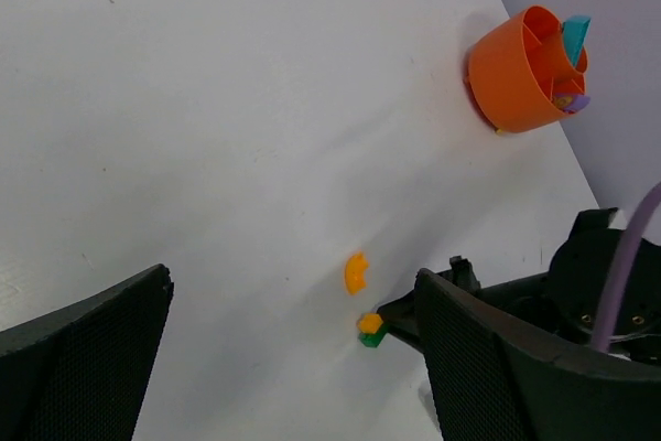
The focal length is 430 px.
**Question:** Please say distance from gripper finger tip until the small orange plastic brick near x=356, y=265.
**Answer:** The small orange plastic brick near x=356, y=265 is 27.9 cm away.

